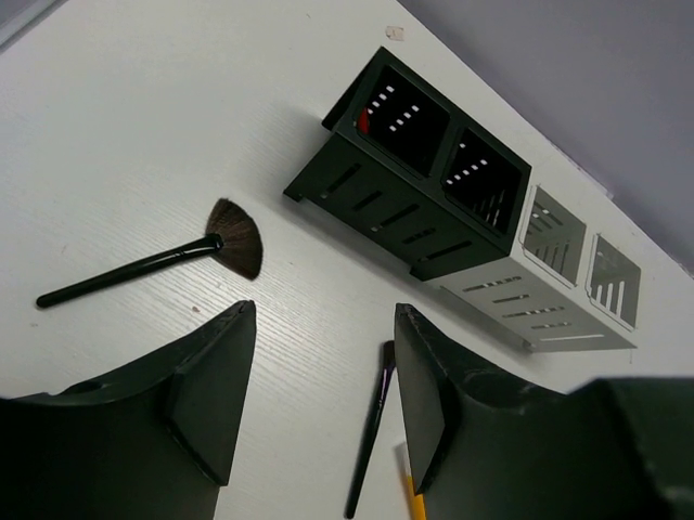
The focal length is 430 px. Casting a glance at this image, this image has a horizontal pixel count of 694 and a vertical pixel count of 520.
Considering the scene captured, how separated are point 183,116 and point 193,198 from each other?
0.084 meters

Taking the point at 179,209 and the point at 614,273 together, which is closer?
the point at 179,209

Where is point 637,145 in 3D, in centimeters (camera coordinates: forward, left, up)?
(62.0, -43.9, 17.4)

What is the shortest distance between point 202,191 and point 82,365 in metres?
0.180

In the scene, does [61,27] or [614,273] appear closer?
[61,27]

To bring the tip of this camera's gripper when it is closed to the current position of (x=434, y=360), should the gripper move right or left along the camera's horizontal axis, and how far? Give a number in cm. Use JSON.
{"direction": "right", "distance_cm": 2.6}

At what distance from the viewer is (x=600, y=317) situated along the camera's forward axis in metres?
0.412

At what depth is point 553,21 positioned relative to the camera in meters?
0.530

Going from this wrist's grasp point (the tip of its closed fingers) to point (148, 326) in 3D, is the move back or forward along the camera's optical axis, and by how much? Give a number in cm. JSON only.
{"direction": "forward", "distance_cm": 20.7}

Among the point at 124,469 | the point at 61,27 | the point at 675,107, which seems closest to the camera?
the point at 124,469

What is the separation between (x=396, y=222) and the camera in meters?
0.398

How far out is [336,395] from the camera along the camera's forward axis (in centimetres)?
41.5

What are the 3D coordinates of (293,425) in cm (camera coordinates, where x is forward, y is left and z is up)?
(39.1, 4.2, -14.9)

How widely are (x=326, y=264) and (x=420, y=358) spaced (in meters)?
0.345

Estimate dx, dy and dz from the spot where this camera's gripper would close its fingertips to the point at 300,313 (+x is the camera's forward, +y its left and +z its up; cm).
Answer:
(26.8, 3.2, -3.2)

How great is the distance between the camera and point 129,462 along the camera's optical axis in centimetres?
6.4

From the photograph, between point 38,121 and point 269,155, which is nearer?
point 38,121

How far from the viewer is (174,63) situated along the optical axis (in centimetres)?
41.7

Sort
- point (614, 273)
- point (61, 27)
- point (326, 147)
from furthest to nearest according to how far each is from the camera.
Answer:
point (614, 273) > point (61, 27) > point (326, 147)

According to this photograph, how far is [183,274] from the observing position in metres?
0.378

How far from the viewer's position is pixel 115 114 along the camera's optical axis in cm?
38.2

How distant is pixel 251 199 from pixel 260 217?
0.020 m

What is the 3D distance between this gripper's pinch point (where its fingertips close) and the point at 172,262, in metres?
0.264

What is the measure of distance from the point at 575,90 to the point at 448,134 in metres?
0.344

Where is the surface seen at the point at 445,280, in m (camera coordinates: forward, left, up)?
(0.462, -0.115, -0.017)

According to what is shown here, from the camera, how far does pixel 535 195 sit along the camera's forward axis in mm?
407

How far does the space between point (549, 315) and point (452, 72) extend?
361mm
